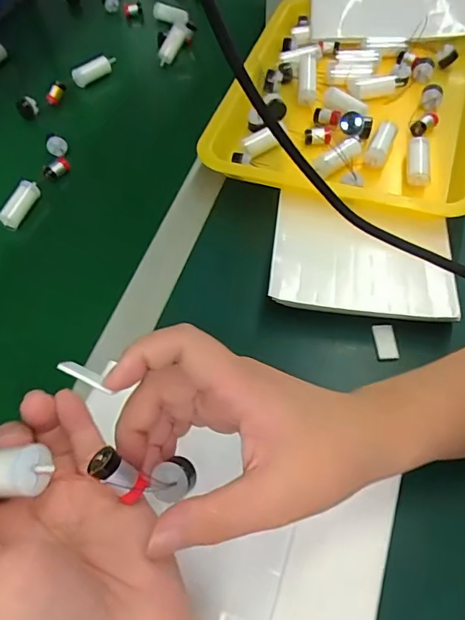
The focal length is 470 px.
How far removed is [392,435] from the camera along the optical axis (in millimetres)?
251

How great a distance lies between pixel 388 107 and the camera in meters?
0.504

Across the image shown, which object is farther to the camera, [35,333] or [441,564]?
[35,333]

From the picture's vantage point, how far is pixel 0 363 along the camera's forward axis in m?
0.622

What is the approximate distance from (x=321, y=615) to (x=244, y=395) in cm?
16.4

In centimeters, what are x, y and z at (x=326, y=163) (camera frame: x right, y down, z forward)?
(8.9, -14.0, 44.9)

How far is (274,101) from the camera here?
49.7 cm

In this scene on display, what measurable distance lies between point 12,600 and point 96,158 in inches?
23.07

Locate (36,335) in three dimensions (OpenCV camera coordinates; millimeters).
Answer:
(-262, 34, 632)

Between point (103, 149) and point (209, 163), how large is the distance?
27.4 cm

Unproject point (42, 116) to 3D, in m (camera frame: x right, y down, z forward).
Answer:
(-0.243, -0.247, 0.602)

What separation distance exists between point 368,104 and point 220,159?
0.178 metres

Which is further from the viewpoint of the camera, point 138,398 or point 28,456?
point 138,398

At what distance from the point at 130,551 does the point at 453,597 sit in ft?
0.777

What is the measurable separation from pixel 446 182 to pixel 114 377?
0.589m

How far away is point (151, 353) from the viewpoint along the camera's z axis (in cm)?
22.3

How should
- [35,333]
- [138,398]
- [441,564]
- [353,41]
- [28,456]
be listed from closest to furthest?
1. [28,456]
2. [138,398]
3. [441,564]
4. [353,41]
5. [35,333]

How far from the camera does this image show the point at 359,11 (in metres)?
0.574

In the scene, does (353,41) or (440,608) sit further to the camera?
(353,41)

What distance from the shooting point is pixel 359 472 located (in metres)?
0.242

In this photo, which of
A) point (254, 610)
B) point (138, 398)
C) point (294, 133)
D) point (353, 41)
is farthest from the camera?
point (353, 41)

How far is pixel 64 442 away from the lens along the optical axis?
0.824 ft

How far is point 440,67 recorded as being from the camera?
1.780 ft
